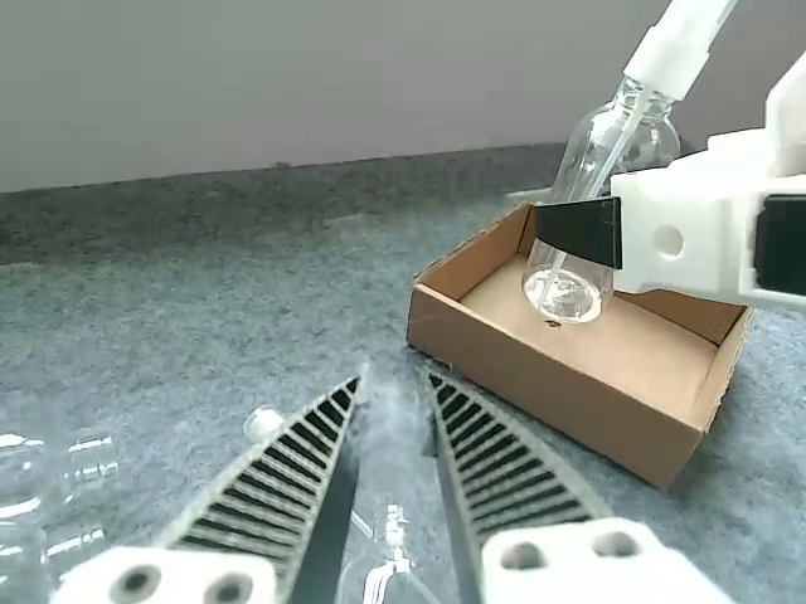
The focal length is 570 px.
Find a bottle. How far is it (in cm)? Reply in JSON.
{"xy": [577, 175], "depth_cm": 24.1}
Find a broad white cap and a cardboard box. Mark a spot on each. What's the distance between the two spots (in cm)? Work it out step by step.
Broad white cap: pixel (668, 62), depth ≈ 20.1 cm
Cardboard box: pixel (617, 361), depth ≈ 33.5 cm
Difference across the image ≈ 12.5 cm
Depth difference = 33.5 - 20.1 = 13.4 cm
Distance = √(difference across the image² + depth difference²) = √(12.5² + 13.4²) = 18.3 cm
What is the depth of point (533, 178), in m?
0.549
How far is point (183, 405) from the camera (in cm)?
26.8
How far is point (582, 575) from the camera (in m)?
0.071
